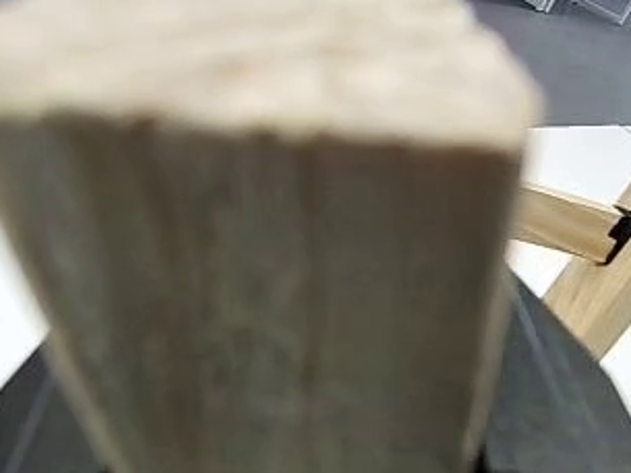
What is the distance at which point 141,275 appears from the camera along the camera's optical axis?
1.80 inches

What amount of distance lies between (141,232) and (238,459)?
2.3 centimetres

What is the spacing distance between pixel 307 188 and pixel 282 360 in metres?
0.01

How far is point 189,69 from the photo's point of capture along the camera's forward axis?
0.04 meters

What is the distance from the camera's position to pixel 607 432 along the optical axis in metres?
0.06

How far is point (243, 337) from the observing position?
0.05m

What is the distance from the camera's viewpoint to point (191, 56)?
0.04m

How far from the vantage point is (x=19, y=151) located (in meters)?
0.04

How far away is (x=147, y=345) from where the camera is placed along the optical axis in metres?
0.05

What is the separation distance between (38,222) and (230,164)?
0.01 metres

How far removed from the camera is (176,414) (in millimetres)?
53

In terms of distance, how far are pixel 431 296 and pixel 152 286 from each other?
20mm

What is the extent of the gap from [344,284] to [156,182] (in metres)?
0.01

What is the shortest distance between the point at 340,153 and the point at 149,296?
1.8cm

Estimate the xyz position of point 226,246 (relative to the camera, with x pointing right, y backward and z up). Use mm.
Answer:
(-6, -44, -1)

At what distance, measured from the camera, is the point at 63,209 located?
0.142 ft

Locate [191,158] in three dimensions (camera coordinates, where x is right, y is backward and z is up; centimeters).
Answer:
(-0.8, -4.1, 0.5)

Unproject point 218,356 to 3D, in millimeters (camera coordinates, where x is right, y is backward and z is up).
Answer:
(-7, -49, -9)
